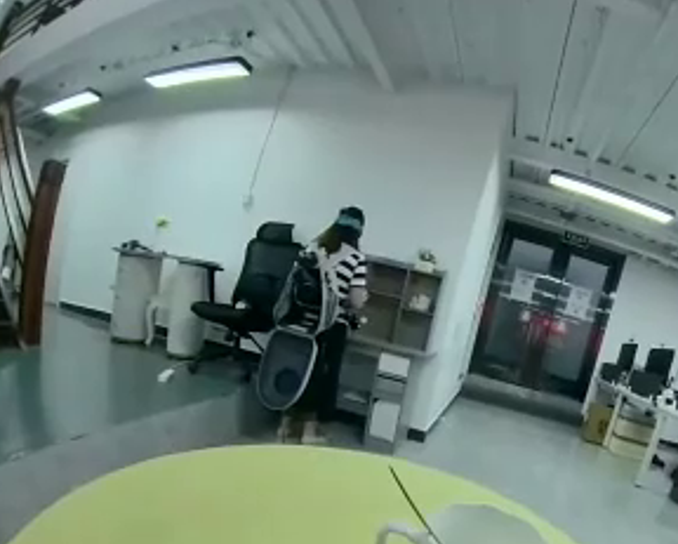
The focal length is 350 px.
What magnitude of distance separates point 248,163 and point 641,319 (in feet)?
13.86

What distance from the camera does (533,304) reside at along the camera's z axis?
12.410 feet

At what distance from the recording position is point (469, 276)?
2752mm

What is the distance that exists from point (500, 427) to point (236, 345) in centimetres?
237.6

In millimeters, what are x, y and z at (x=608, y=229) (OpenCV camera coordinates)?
(2888, -708, 3386)

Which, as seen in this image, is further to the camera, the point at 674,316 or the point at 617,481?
the point at 674,316

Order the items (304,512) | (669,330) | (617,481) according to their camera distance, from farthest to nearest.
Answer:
(669,330), (617,481), (304,512)

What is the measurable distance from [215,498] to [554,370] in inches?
163.46

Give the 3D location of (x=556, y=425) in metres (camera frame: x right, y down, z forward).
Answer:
(2.317, 1.611, 3.148)

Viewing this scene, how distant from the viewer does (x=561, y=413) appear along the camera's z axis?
10.741ft

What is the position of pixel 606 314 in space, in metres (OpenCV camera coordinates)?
(2.985, 0.299, 3.345)

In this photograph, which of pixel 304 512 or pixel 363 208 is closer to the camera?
pixel 304 512

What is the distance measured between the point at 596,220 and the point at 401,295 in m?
2.63

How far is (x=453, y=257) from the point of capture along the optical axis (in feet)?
8.08

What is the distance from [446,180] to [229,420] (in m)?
2.08

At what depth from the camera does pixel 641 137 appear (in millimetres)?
2096

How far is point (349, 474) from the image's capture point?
43.4 cm

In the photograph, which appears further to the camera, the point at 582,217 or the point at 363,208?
the point at 582,217

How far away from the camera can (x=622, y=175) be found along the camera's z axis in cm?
254.6

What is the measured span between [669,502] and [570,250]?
3.06 metres

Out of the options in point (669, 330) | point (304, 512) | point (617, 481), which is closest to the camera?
point (304, 512)

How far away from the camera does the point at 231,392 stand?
7.010ft

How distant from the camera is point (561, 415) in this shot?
10.647 feet
